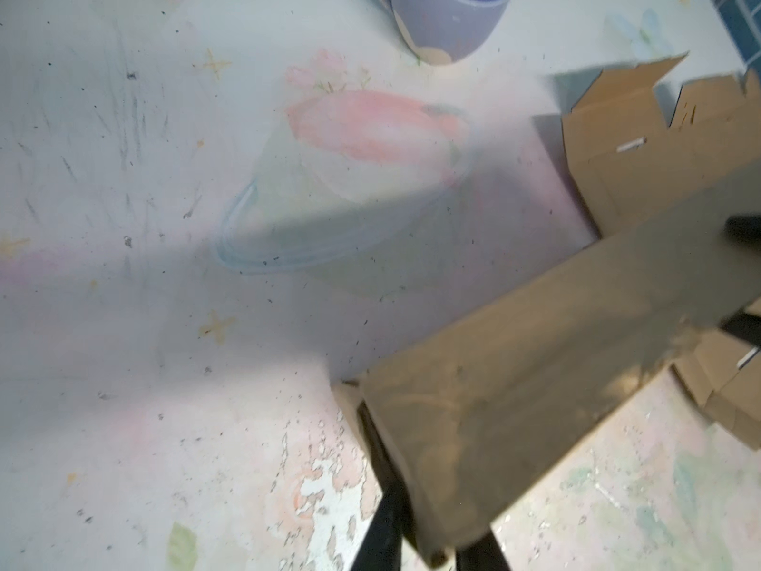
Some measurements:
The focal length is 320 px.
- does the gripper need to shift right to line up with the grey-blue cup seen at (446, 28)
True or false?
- True.
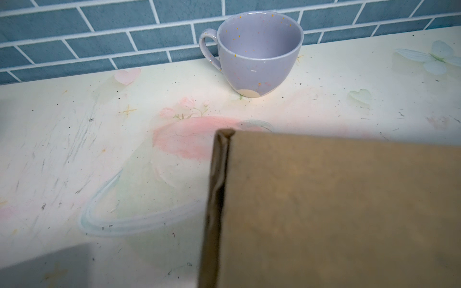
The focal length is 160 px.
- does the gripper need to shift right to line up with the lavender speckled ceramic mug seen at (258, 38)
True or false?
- True.
